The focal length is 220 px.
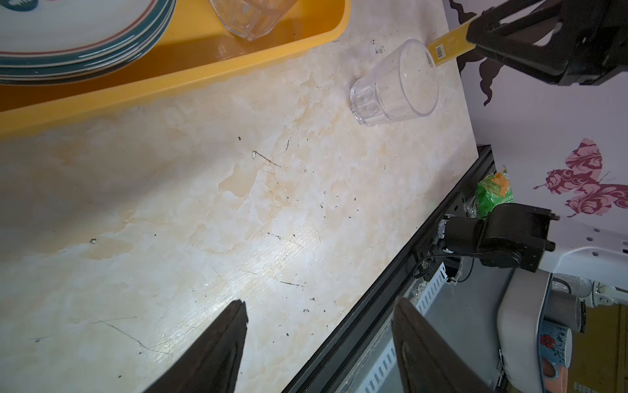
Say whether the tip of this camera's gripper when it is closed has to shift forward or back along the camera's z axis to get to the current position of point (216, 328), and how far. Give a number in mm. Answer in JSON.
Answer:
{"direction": "back", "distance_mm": 20}

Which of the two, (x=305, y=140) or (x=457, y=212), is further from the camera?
(x=457, y=212)

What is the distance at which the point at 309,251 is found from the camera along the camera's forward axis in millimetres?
274

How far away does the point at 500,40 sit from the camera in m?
0.184

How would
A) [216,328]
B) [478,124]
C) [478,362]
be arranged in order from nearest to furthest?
1. [216,328]
2. [478,362]
3. [478,124]

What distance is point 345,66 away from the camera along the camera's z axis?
0.315 meters

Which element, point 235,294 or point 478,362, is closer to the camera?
point 235,294

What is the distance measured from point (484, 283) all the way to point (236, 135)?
645mm

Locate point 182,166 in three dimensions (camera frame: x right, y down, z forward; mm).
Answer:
(-123, -18, 201)

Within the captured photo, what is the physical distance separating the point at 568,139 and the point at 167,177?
2.462 ft

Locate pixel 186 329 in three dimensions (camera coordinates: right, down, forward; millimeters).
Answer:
(-119, 121, 199)

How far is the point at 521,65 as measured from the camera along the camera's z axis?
18.7cm

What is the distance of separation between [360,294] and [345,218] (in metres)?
0.107

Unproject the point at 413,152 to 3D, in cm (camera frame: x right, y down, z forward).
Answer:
(17.6, -6.0, 40.0)

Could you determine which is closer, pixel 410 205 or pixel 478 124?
pixel 410 205

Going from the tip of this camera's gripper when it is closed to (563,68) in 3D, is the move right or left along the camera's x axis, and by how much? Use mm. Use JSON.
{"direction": "right", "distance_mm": 178}

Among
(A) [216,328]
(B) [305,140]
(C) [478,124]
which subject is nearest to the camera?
(A) [216,328]

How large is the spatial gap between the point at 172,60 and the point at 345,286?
1.013 ft

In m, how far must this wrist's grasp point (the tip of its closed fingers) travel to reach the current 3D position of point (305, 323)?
0.203

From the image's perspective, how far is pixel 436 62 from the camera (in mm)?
430

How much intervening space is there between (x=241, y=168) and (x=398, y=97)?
0.618ft

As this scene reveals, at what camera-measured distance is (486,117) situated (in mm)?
572

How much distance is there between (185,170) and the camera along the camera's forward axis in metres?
0.203

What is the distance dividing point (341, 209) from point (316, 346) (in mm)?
165

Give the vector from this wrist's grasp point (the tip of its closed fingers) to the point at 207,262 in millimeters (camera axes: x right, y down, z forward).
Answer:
(-104, 16, 116)

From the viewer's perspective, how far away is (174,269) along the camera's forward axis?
0.196 meters

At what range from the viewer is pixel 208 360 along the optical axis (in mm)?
65
